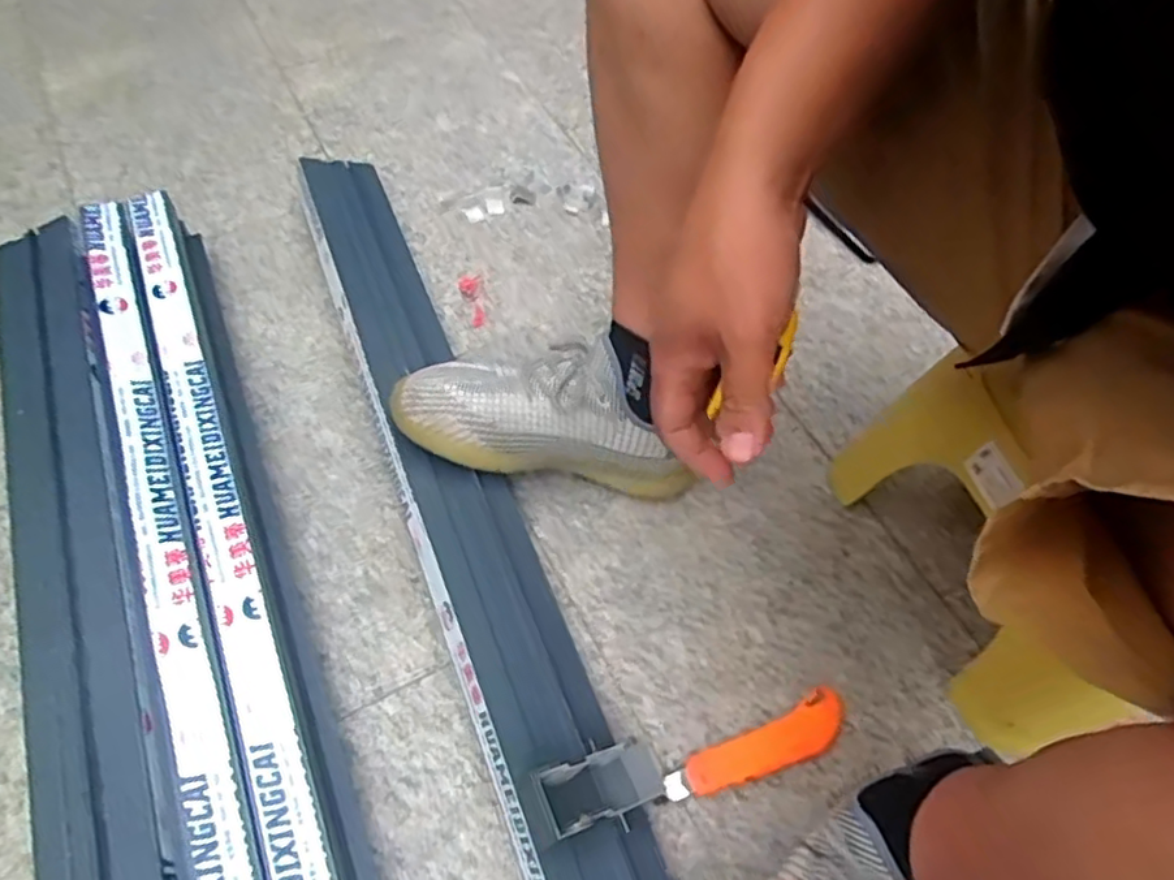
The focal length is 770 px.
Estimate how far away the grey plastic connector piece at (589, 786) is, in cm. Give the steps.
Edge pixels: (533, 814), (658, 763)
Real size ≈ 9.3 cm
Size in pixels = sqrt((658 - 533)^2 + (814 - 763)^2) = 135 px
Depth = focal length * real size / size in pixels = 770 * 9.3 / 135 = 53.0 cm
